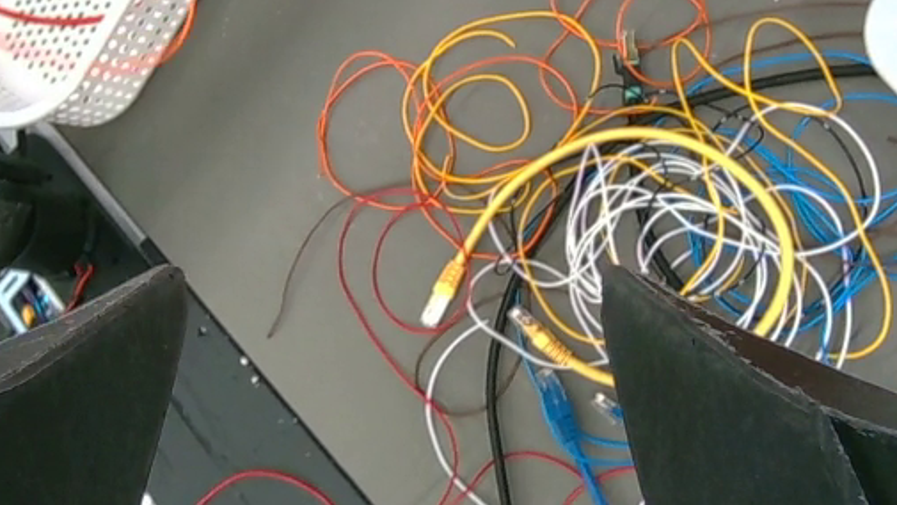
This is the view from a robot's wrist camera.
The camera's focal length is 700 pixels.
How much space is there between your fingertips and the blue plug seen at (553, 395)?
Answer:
about 29.0 cm
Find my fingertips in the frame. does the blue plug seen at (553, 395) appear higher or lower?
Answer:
lower
